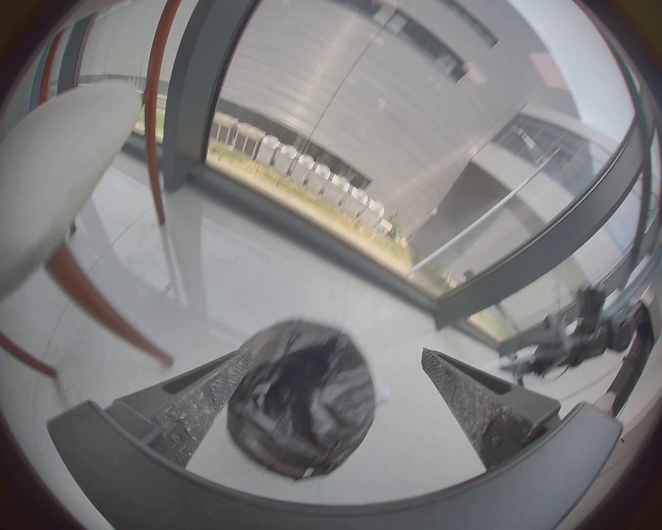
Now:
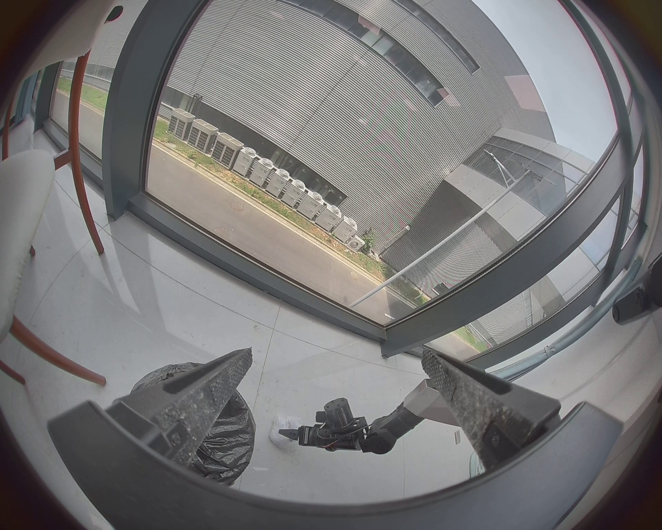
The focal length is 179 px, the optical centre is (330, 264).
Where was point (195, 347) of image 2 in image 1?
[273, 313]
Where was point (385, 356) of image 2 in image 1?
[438, 329]
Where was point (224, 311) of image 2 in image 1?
[297, 277]
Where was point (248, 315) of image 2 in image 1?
[319, 282]
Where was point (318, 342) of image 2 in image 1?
[382, 310]
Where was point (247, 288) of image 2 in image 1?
[315, 257]
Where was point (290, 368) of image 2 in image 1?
[362, 334]
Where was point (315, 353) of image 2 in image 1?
[381, 320]
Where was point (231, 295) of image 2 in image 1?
[301, 262]
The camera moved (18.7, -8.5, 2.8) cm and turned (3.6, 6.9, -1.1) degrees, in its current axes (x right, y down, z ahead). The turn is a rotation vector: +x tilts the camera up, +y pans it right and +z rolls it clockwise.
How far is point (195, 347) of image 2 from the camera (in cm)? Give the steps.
In image 1: (273, 313)
Lens distortion: too large to triangulate
Estimated depth ≈ 44.3 cm
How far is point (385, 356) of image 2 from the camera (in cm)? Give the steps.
In image 1: (438, 329)
Lens distortion: too large to triangulate
Estimated depth ≈ 95.5 cm
